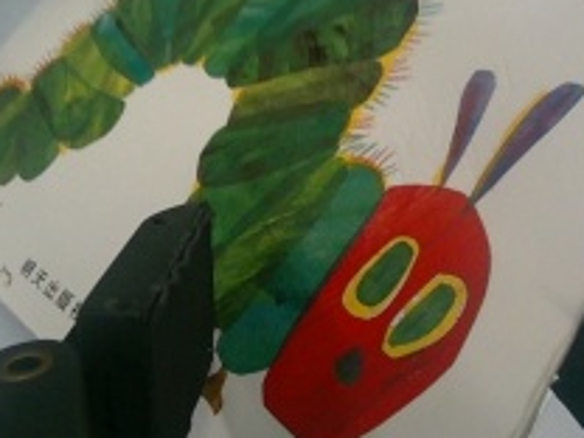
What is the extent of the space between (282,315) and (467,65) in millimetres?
49

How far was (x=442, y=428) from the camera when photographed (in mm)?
79

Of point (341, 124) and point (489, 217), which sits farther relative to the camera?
point (341, 124)

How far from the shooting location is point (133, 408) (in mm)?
72

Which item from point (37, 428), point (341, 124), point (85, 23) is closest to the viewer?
point (37, 428)

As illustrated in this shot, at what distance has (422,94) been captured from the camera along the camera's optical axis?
9.9 cm

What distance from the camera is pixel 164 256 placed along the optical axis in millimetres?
84

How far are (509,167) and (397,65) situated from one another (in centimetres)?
3.1

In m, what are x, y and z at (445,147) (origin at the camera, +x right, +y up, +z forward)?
(0.023, 0.011, 0.092)

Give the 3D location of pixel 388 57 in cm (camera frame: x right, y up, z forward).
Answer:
(1.8, 2.9, 10.9)

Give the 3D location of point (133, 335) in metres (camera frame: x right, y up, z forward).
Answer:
(-0.018, -0.013, 0.071)

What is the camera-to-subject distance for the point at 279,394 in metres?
0.091

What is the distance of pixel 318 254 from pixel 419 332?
2.1cm

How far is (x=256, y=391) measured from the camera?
0.304 ft

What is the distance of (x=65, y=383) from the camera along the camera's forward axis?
6.6 cm

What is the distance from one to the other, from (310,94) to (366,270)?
43mm

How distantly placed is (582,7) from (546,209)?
3.3 cm

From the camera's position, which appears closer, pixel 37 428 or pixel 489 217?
pixel 37 428

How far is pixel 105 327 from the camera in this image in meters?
0.071

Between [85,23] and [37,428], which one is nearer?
[37,428]

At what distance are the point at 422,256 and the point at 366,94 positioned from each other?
1.36 inches

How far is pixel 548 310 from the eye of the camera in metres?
0.078

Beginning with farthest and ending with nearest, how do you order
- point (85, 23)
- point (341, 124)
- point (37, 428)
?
point (85, 23)
point (341, 124)
point (37, 428)
